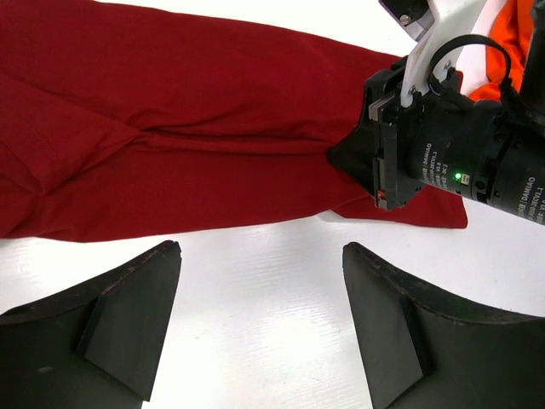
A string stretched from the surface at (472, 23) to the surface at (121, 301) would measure 23.5 centimetres.
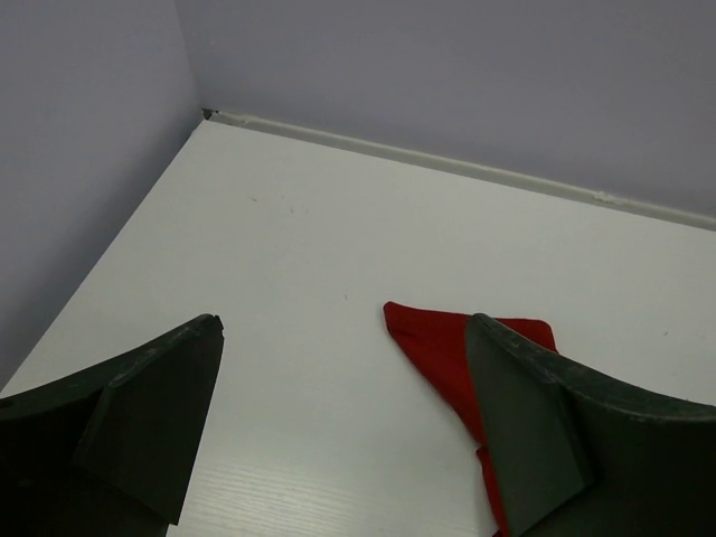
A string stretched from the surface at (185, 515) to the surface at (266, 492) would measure 6.6 centimetres.
